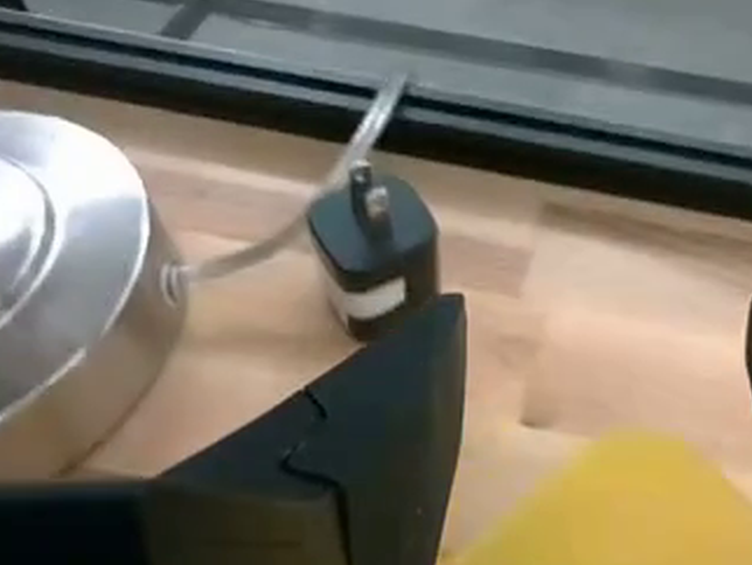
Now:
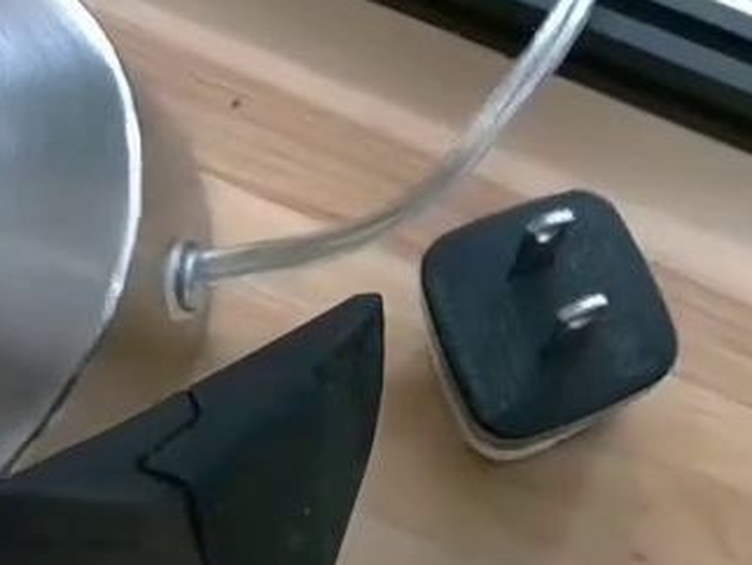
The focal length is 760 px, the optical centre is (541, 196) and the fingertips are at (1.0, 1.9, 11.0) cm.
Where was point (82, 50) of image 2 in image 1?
[120, 168]
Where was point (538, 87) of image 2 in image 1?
[370, 152]
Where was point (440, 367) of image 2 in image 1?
[323, 267]
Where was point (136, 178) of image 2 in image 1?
[146, 230]
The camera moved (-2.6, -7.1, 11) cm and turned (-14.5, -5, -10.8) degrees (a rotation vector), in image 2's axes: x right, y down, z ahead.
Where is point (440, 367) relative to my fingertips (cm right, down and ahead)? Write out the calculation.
Same point in image 1: (323, 267)
Lens distortion: small
Corrected for the turn = (323, 267) rotated by (14.5, 5, 10.8) degrees = (399, 39)
Shift in y = 39 - 367 = -328 px
Pixels from centre = 39 - 196 = -157 px
Depth = (focal length · move down - pixels from centre · move ahead) / shift = (760 · (-7.1) - (-157) · 11) / (-328) = (-5396 - (-1727)) / (-328) = -3669 / (-328) = 11.2 cm
Right of the camera = (x - centre x) · depth / focal length = (440 - 541) · 11.2 / 760 = -1.5 cm
Down from the camera = (y - centre y) · depth / focal length = (367 - 196) · 11.2 / 760 = 2.5 cm
From the fingertips = (right, down, depth) - fingertips = (-1.5, 2.5, 11.2) - (1.0, 1.9, 11.0) = (-2.5, 0.6, 0.2) cm
Would the fingertips close on that exact spot? maybe
